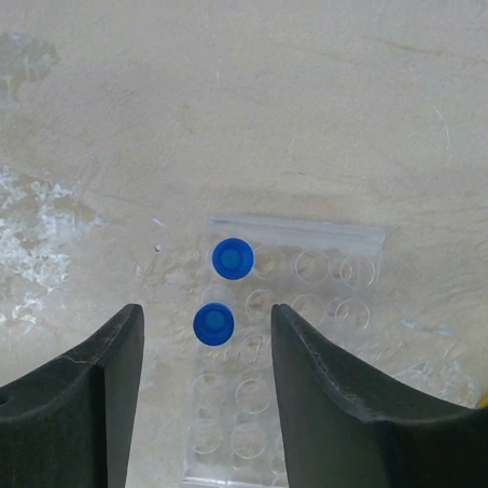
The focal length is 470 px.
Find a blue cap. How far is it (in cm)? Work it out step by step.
Position in the image: (233, 253)
Opposite edges: (212, 259), (253, 259)
Size in pixels = 253 - 212 = 41 px
Real size: about 1.3 cm
Depth = focal length * real size / size in pixels = 470 * 1.3 / 41 = 14.9 cm
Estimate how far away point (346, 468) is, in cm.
6.7
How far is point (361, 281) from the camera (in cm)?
22.9
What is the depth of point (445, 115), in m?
0.23
